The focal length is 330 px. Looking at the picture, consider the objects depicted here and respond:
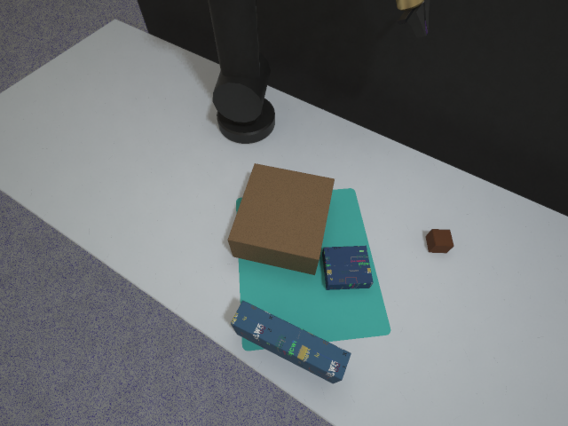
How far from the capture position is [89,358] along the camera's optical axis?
4.086 ft

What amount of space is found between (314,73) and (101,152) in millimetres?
568

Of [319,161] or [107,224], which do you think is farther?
[319,161]

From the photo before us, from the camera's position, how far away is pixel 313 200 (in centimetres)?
60.8

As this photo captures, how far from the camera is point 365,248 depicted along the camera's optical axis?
61.1cm

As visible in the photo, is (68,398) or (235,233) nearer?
(235,233)

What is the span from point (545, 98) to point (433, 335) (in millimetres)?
502

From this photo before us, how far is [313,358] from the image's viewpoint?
18.20 inches

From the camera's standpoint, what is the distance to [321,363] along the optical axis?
459 mm

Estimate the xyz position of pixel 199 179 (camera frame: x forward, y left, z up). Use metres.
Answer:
(0.722, 0.183, 0.072)

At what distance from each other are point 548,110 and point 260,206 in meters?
0.595

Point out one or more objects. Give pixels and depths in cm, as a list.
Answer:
- box (282, 218): 58.8 cm
- block (439, 240): 61.6 cm

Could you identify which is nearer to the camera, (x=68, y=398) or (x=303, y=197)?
(x=303, y=197)

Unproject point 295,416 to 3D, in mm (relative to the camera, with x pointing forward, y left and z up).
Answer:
(1159, -42, -706)

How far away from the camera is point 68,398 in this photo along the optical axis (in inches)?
46.41

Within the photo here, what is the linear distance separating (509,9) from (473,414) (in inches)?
26.20

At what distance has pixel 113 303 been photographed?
53.01 inches

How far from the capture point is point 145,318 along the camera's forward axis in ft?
4.330
